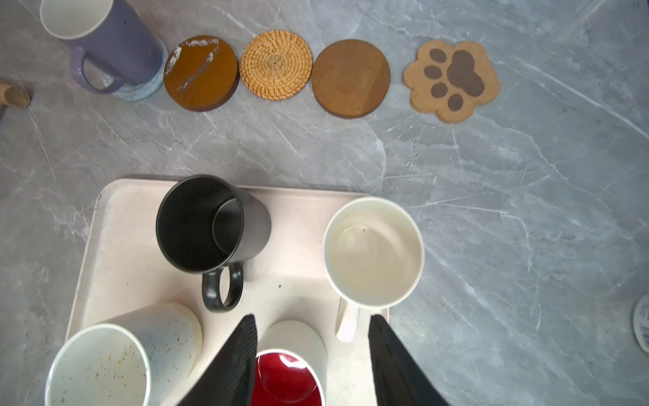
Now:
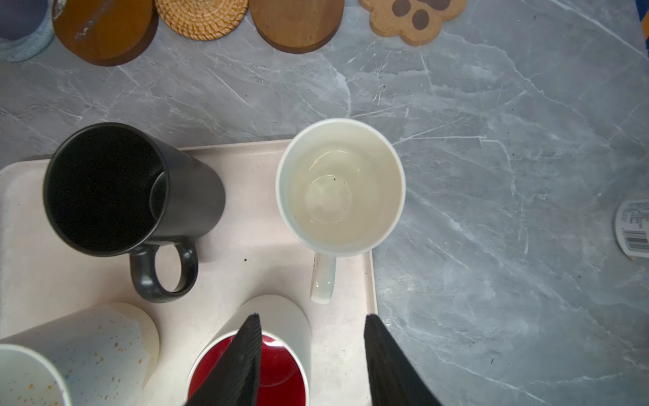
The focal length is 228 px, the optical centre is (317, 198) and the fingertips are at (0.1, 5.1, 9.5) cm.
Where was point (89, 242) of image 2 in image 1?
[179, 260]
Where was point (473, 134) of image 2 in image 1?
[495, 208]
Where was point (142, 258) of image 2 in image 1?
[211, 277]
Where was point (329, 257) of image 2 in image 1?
[354, 306]
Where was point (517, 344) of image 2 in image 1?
out of view
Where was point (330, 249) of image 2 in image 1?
[357, 300]
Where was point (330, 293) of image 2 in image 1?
[352, 336]
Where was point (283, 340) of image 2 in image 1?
[305, 361]
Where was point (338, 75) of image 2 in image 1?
[377, 140]
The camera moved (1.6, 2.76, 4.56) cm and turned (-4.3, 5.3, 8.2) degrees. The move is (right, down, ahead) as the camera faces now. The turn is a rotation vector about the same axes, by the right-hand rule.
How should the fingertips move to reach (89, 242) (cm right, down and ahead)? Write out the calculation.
Same point in image 1: (179, 260)
Lens distortion: small
Without the rotation = (179, 260) rotated by (4.3, -5.3, -8.2) degrees = (162, 266)
Shift in x = 162 - 89 = 73 px
Pixels from centre = 162 - 317 = -155 px
Depth = (focal length * move right - pixels from centre * move ahead) / shift = (228 * 1.6 - (-155) * 4.56) / 73 = (364.8 - (-706.8)) / 73 = 1071.6 / 73 = 14.7 cm
Right of the camera ~ -14.8 cm
Down from the camera ~ 2.7 cm
From the fingertips = (right, down, depth) - fingertips = (-14.8, 2.7, 14.7) - (0.1, 5.1, 9.5) = (-14.9, -2.4, 5.2) cm
Would the fingertips close on that exact spot? no
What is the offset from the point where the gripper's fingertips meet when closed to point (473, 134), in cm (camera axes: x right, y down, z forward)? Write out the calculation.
Same point in image 1: (495, 208)
Lens distortion: small, but non-square pixels can throw off triangulation
Depth ~ 25.9 cm
Right of the camera ~ 17.8 cm
Down from the camera ~ -6.8 cm
From the fingertips = (right, down, depth) - fingertips = (17.8, -6.8, 25.9) - (0.1, 5.1, 9.5) = (17.7, -11.9, 16.4) cm
Would the fingertips close on that exact spot? no
